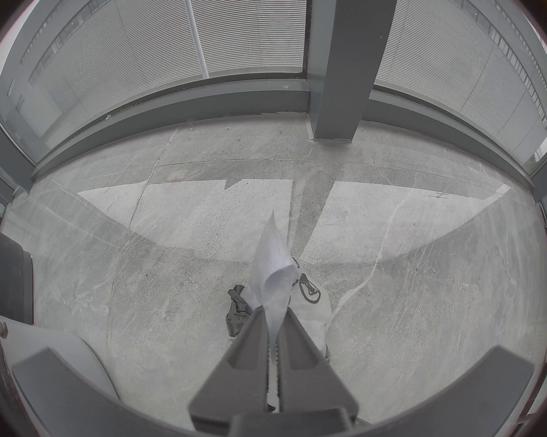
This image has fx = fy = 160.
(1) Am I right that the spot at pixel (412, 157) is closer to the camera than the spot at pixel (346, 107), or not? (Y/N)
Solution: N
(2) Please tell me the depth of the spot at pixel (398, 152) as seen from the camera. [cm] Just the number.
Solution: 23.5
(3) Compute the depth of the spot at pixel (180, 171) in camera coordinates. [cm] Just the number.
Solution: 22.0
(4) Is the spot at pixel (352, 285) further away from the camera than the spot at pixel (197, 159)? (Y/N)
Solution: N
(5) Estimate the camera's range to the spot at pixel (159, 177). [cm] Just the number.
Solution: 21.7
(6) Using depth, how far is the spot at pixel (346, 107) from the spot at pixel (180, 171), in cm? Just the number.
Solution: 25.8
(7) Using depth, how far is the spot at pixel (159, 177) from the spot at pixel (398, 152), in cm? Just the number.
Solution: 40.4
